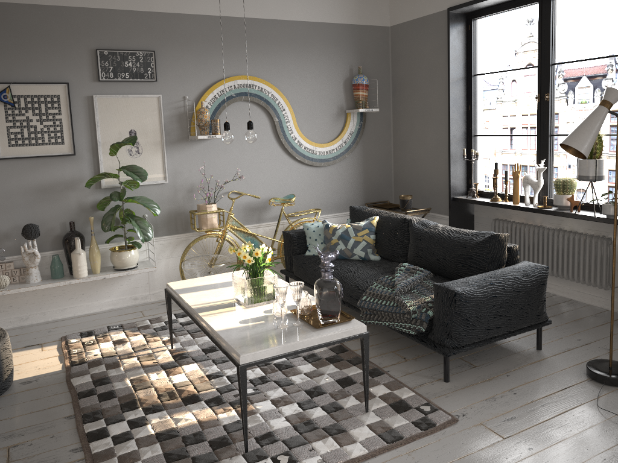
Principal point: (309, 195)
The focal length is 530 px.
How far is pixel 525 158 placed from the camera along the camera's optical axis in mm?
41824

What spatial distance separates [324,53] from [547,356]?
11.8ft

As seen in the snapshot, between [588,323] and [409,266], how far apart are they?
1466 mm

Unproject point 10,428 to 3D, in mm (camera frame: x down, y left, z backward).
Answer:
(1264, 1612, -2883)

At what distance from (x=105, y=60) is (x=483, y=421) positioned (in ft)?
13.0

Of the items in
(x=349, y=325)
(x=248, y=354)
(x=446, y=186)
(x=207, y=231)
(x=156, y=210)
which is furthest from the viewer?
(x=446, y=186)

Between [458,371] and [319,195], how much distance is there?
109 inches

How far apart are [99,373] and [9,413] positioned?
1.80 feet

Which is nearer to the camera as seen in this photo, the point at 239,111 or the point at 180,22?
the point at 180,22

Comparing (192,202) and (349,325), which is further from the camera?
(192,202)

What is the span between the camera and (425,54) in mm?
5493

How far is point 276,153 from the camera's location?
5447 mm

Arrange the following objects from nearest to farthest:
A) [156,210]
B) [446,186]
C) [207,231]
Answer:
[156,210] < [207,231] < [446,186]

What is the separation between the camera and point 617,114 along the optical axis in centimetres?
298

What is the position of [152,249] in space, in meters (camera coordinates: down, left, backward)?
(0.50, 1.44, -4.94)

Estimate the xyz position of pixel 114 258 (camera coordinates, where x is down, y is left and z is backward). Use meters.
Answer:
(0.54, 1.65, -4.54)

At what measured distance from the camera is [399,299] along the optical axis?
341cm

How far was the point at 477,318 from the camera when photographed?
10.3ft

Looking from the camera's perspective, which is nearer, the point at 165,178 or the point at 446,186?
the point at 165,178

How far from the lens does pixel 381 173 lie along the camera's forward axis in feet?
20.0

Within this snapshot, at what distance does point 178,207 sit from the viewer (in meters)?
5.02

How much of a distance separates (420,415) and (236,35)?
3.77 meters

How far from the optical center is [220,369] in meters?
3.46
